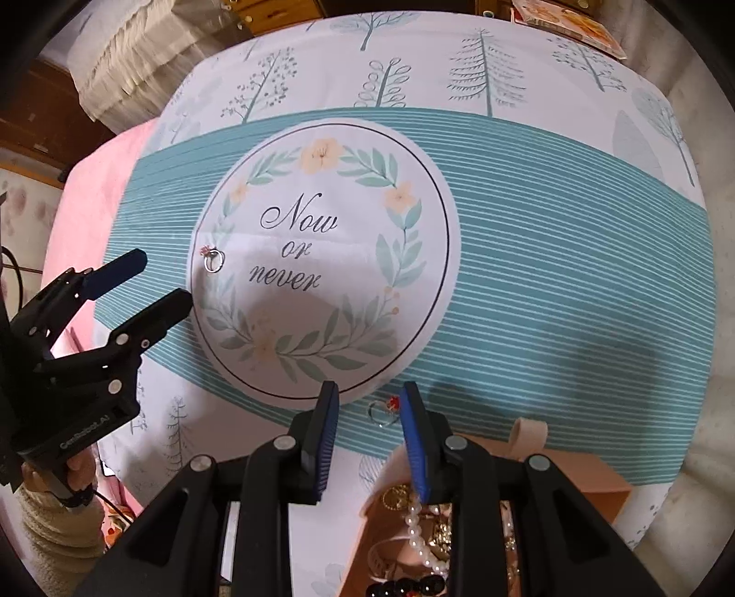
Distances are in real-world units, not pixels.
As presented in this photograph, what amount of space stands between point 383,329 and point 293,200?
10.5cm

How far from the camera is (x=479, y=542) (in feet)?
0.134

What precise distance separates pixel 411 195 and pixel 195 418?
230 millimetres

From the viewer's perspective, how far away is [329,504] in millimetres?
156

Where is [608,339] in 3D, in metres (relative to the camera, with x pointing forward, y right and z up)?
(0.121, 0.142, -0.013)

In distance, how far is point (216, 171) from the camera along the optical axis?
0.644 ft

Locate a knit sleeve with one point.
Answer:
(50, 519)

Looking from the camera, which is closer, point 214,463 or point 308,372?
point 214,463

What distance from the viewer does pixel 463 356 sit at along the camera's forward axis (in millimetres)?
143

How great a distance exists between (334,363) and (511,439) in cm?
10.5

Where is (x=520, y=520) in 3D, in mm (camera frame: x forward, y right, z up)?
(53, 42, -56)

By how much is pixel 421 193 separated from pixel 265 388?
0.156m

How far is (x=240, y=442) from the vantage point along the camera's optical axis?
0.570 ft

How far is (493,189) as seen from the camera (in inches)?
5.62

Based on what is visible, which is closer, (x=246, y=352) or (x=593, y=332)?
(x=593, y=332)

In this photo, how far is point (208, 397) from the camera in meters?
0.183

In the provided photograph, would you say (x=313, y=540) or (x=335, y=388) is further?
(x=313, y=540)

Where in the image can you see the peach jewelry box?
(579, 478)

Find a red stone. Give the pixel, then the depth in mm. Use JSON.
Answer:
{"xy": [383, 409], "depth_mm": 151}

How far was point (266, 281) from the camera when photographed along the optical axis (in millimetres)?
174
